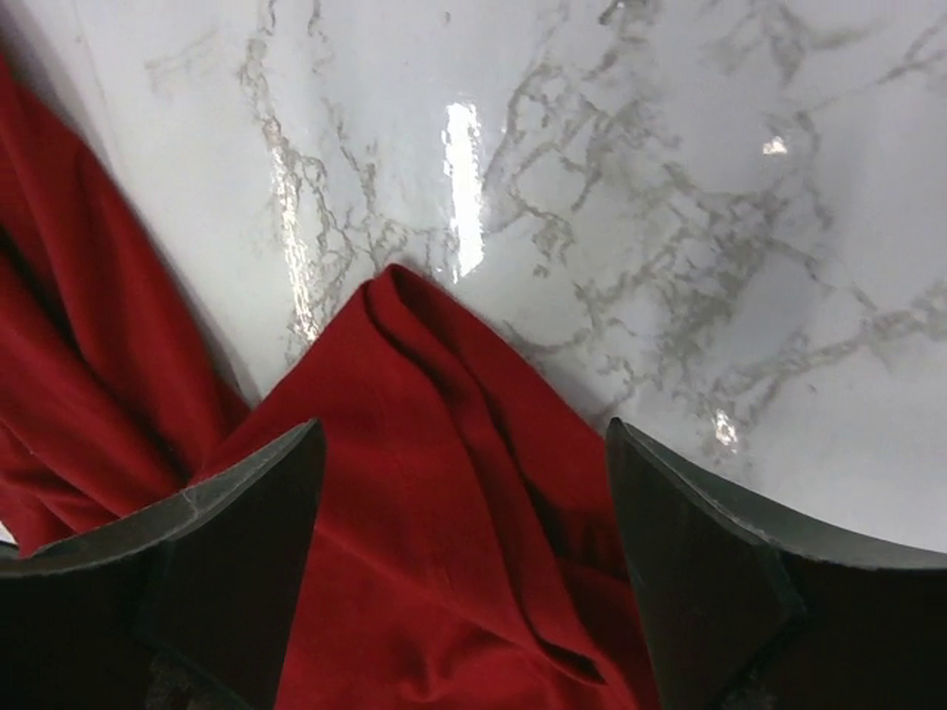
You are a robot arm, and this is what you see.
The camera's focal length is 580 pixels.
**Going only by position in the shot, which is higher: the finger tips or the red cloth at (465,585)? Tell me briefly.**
In the shot, the finger tips appear higher than the red cloth at (465,585).

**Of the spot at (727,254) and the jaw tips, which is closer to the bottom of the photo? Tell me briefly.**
The jaw tips are nearer the bottom of the photo than the spot at (727,254).

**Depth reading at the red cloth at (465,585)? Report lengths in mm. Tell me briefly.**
Roughly 165 millimetres.

